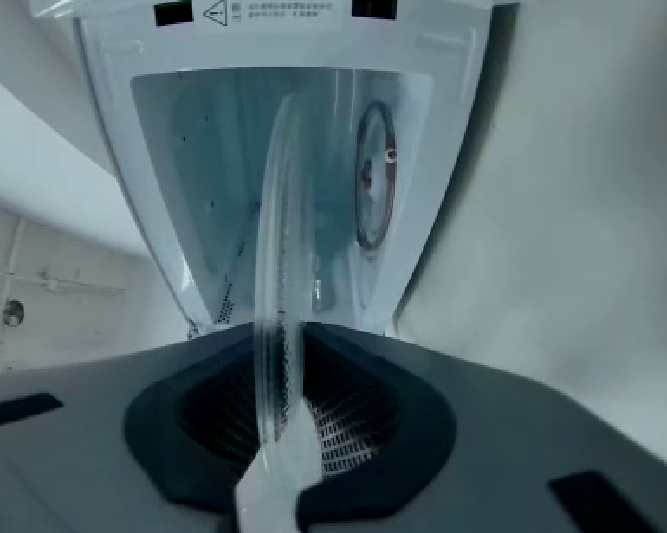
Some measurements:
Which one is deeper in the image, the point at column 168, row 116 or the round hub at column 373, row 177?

the round hub at column 373, row 177

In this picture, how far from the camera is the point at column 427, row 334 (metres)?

~0.251 metres

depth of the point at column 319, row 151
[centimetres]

~41.5 centimetres

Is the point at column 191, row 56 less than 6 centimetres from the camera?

no

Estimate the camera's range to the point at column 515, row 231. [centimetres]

~13.2 centimetres

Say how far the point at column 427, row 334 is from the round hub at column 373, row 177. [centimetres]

~17.6 centimetres

